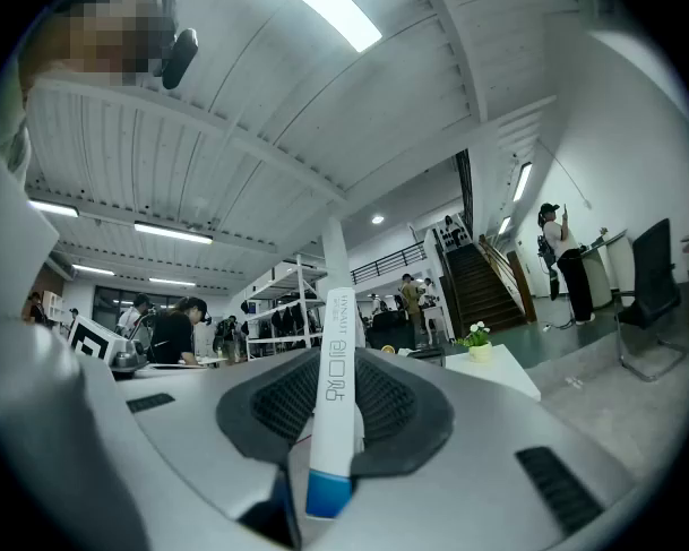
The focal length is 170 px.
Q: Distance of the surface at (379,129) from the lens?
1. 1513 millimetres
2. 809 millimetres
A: 1.
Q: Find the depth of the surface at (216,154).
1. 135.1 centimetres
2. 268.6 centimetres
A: 1.
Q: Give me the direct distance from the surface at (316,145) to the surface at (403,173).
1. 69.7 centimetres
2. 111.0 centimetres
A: 2.
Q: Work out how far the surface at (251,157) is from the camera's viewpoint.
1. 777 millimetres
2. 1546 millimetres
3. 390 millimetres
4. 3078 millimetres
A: 2.
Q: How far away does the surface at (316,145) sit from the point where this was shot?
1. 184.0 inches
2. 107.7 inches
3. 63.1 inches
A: 3.
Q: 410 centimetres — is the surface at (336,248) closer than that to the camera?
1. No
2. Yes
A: 2.
